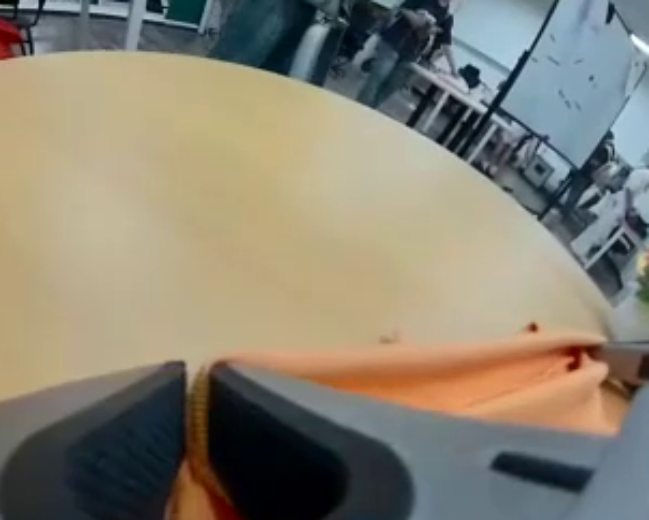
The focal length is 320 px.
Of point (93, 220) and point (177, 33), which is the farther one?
point (177, 33)

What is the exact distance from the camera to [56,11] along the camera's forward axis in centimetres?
170.3

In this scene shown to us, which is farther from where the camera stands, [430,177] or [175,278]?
[430,177]

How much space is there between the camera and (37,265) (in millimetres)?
110

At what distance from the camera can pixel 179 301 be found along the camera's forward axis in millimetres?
144

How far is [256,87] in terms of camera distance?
15.32 inches

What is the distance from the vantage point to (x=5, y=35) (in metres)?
0.30

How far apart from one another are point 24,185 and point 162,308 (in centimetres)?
11.1

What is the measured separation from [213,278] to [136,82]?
247 mm

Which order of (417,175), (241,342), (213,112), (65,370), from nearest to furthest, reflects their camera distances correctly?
(65,370) → (241,342) → (213,112) → (417,175)

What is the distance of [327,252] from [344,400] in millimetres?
142

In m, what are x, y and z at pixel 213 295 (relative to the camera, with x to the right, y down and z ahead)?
(-0.054, 0.019, 0.157)

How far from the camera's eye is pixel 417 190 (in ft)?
1.26

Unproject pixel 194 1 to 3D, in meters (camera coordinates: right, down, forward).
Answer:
(-1.206, -2.812, 2.623)

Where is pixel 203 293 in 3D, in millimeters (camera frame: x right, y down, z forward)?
(-59, 18, 154)

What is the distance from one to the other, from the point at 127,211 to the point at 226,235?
6.1 centimetres

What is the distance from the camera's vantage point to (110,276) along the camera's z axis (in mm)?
130

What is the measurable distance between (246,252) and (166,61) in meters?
0.32

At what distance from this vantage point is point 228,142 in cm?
25.9

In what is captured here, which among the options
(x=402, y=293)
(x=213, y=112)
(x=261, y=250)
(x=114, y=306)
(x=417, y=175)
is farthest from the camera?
(x=417, y=175)

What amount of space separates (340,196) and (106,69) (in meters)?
0.28

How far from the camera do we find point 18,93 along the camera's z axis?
0.16 meters

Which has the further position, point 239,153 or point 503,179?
point 503,179
